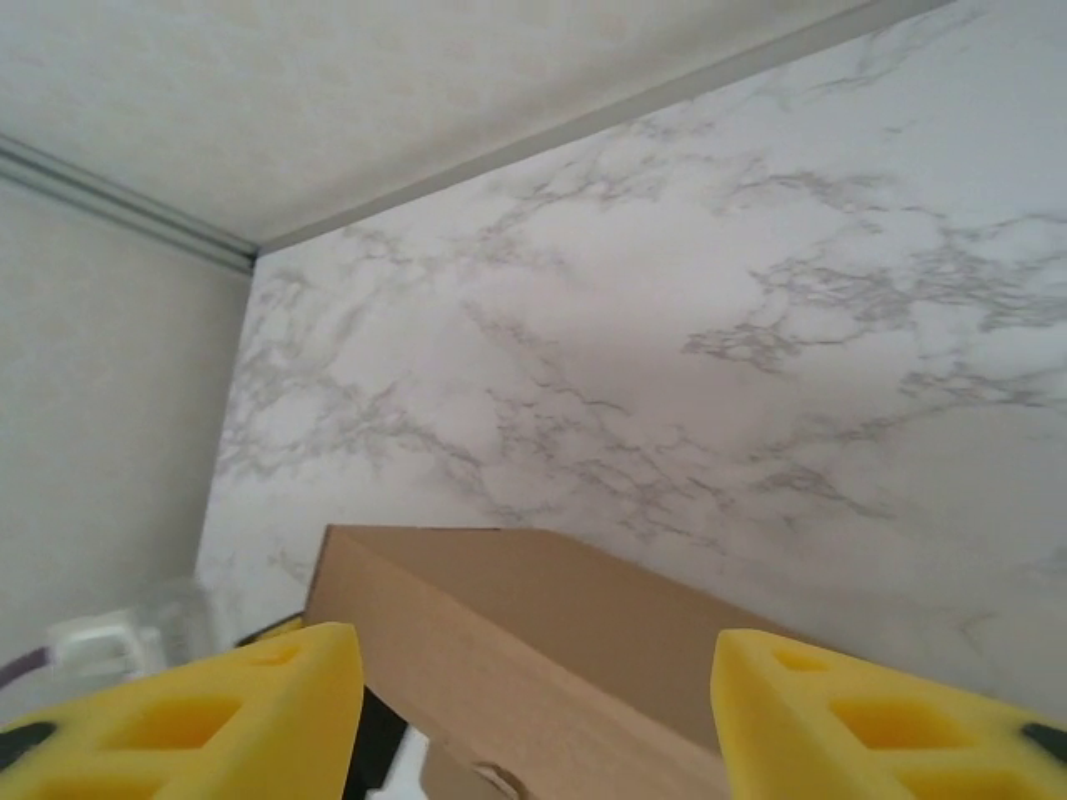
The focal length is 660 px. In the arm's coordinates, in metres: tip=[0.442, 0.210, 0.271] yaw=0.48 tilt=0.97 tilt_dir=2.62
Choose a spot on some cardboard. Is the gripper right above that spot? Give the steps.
Cardboard: pixel (542, 657)
Going straight down, the gripper lands at: (901, 643)
Offset right in the picture: about -0.068 m
Offset up in the picture: about -0.004 m
Picture right, in the arm's axes = (cos(yaw), sin(yaw)) = (cos(0.48), sin(0.48)) = (0.887, 0.462)
Picture up, in the arm's axes = (-sin(yaw), cos(yaw)) = (-0.462, 0.887)
Move = offset right * picture right + offset up * picture up = -0.068 * (0.887, 0.462) + (-0.004) * (-0.462, 0.887) = (-0.058, -0.035) m
Goal = tip + move = (0.442, 0.210) + (-0.058, -0.035) = (0.384, 0.175) m
Length of the move = sqrt((-0.058)^2 + (-0.035)^2) = 0.068 m
Lined up (within 0.02 m)? 0.068 >= 0.02, so no
